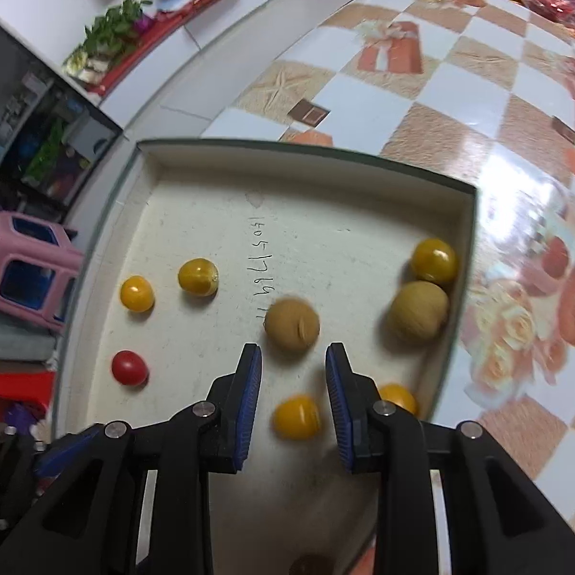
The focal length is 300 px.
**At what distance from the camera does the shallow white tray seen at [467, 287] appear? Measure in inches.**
approx. 4.0in

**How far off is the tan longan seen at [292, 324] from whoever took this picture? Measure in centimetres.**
approx. 12.2cm

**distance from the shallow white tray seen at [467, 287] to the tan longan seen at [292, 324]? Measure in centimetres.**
approx. 7.4cm

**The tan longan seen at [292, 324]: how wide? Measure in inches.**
approx. 1.0in

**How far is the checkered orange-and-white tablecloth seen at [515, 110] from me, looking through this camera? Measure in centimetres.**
approx. 14.3cm

